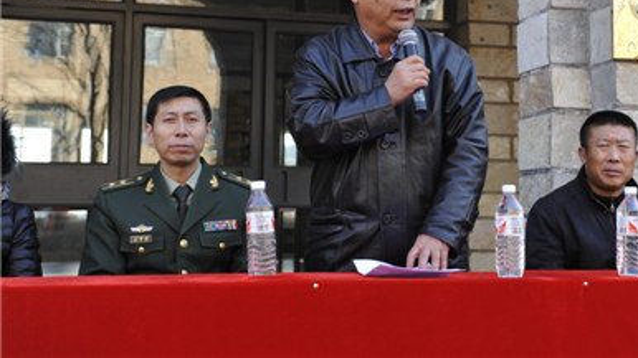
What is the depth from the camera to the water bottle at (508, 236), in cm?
290.8
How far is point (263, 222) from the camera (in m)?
2.805
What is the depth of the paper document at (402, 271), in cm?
298.7
